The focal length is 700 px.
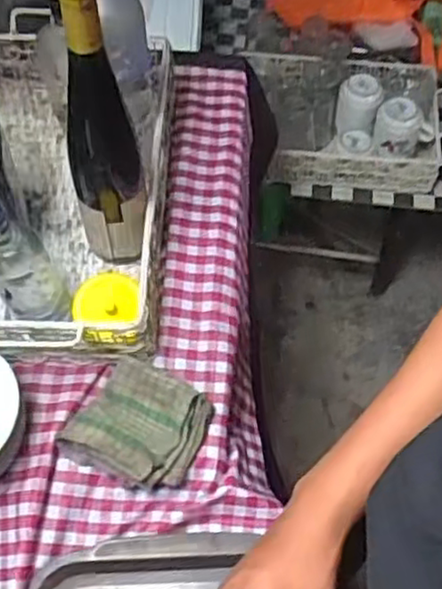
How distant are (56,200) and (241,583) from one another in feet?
1.91

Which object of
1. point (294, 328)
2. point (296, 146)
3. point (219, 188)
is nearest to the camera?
point (219, 188)

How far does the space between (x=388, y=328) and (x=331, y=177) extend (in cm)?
53.0

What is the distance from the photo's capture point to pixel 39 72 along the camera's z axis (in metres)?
0.98

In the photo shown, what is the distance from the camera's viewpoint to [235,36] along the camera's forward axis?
1.67 metres

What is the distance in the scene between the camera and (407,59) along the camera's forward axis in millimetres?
1472

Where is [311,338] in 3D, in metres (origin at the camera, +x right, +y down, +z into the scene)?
(0.216, 0.106, 1.667)

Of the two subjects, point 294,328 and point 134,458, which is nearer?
point 134,458

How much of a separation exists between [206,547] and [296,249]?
110.7 centimetres

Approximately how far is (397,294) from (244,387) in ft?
3.33

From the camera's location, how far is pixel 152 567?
67.4 centimetres

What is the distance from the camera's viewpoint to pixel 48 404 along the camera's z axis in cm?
73.2

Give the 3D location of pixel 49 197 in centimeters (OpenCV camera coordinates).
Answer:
(-21.1, -11.7, 90.2)

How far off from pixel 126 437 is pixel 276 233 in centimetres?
106.1

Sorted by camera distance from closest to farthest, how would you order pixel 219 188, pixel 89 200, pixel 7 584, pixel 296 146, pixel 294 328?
pixel 7 584 → pixel 89 200 → pixel 219 188 → pixel 296 146 → pixel 294 328

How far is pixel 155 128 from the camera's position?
843 mm

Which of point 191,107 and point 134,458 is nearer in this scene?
point 134,458

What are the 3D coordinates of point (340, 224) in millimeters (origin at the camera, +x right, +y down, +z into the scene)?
(291, -164, 1726)

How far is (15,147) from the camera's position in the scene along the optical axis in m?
0.94

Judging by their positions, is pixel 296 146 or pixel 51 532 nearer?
pixel 51 532

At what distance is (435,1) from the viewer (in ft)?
5.03

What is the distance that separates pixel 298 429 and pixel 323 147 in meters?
0.58

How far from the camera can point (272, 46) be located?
1.56 m
